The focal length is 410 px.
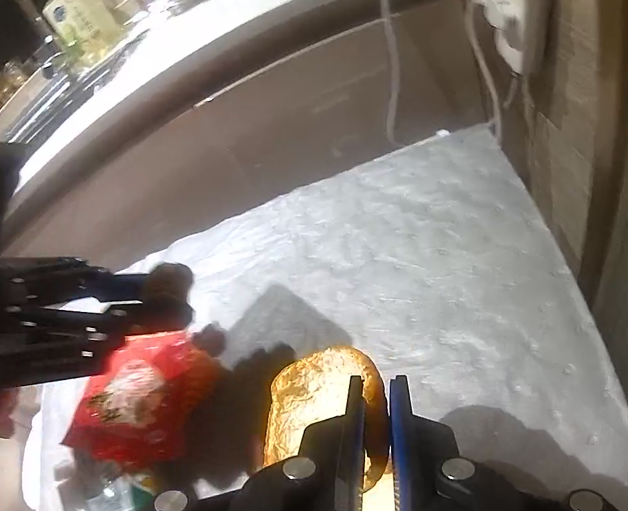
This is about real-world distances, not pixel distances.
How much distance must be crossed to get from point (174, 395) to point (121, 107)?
0.296 meters

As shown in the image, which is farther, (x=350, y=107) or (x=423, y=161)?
(x=350, y=107)

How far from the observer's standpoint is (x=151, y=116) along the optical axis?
40.8 cm

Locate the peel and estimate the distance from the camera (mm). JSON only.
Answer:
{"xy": [311, 401], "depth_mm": 132}

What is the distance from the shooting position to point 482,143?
13.18 inches

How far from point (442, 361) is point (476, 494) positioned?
0.185m

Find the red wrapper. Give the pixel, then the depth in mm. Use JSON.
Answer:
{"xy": [138, 408], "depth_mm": 280}

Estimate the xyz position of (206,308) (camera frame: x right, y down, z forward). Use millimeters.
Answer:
(-97, 46, 359)

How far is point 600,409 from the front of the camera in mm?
178

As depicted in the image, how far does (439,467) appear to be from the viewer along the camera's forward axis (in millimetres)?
74

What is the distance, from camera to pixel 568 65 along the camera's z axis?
0.293 meters

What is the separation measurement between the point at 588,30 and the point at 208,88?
0.359 meters

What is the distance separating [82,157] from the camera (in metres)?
0.423

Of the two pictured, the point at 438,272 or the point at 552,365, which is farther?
the point at 438,272

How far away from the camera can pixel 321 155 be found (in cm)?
47.5

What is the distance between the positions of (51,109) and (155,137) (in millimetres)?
650

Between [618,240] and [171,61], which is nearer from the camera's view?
[618,240]

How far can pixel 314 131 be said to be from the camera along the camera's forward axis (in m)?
0.450

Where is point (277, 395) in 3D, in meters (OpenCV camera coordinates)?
(-0.014, 0.050, 0.142)
